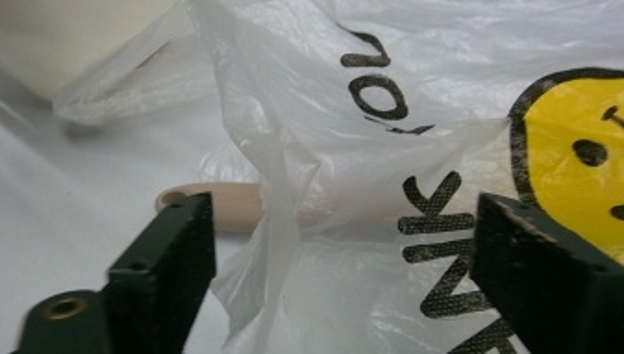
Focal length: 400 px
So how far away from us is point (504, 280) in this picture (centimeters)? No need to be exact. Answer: about 8 cm
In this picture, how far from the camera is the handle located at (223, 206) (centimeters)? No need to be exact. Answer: about 18 cm
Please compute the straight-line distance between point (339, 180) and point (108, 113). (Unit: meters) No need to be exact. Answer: about 0.15 m
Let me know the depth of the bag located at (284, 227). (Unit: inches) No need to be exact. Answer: about 7 in
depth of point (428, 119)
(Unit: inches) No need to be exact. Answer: about 8 in
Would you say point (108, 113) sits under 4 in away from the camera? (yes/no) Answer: no
